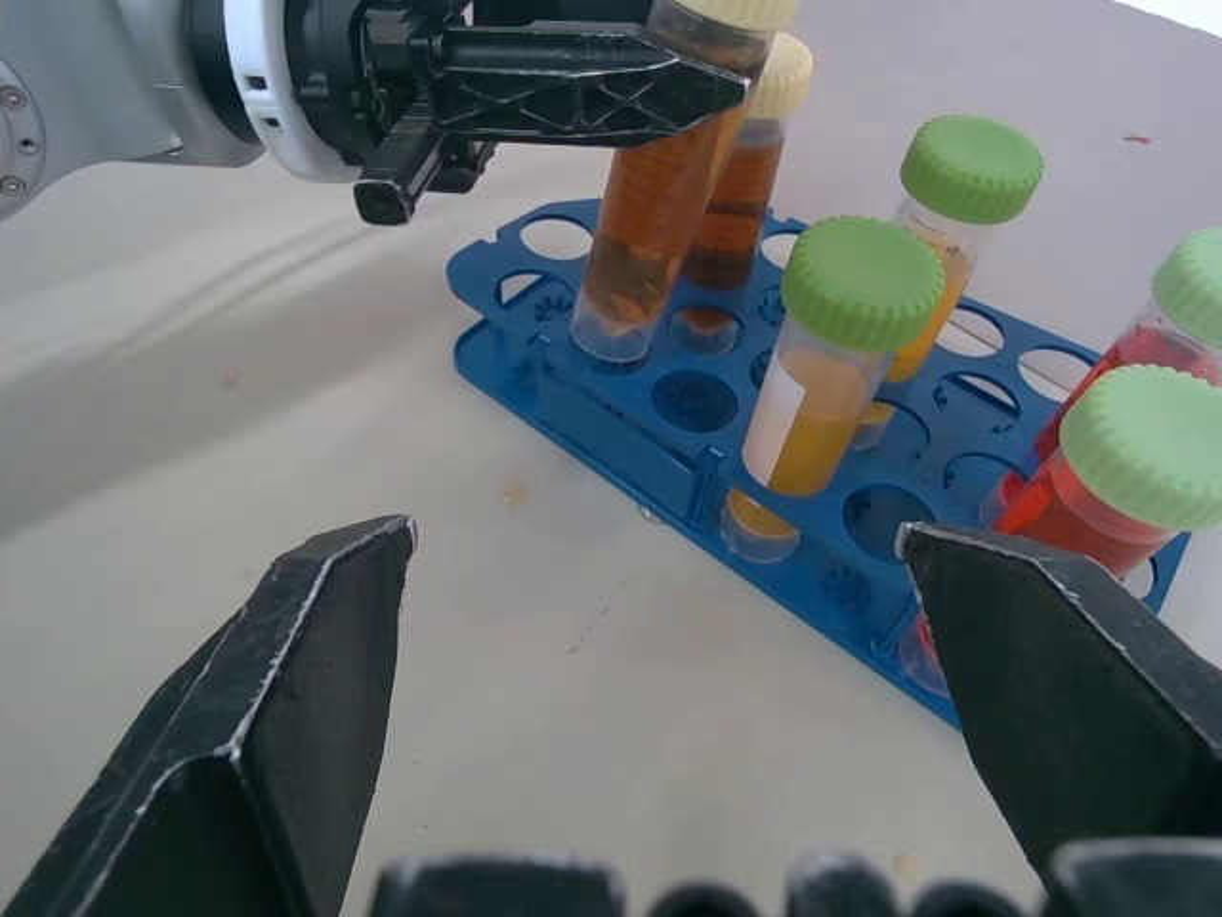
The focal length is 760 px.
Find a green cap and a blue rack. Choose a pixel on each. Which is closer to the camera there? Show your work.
Green cap: pixel (974, 170), depth ≈ 19.3 cm
Blue rack: pixel (655, 425), depth ≈ 23.8 cm
Depths: 19.3 < 23.8
Answer: green cap
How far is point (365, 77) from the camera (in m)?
0.178
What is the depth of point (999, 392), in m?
0.259
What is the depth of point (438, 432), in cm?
28.2
